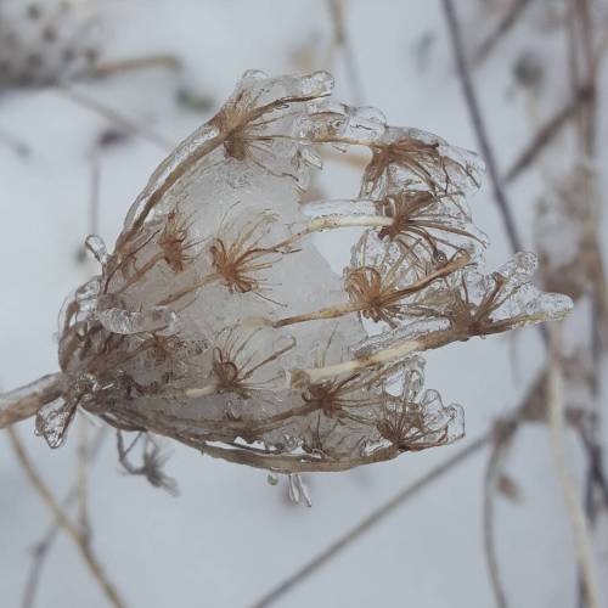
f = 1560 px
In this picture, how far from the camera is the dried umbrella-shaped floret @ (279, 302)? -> 15.6 cm
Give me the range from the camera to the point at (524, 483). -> 23.0 cm
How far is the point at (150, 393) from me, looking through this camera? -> 15.8 cm
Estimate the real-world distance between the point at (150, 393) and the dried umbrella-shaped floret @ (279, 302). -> 1.6 cm
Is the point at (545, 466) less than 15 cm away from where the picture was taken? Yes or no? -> no
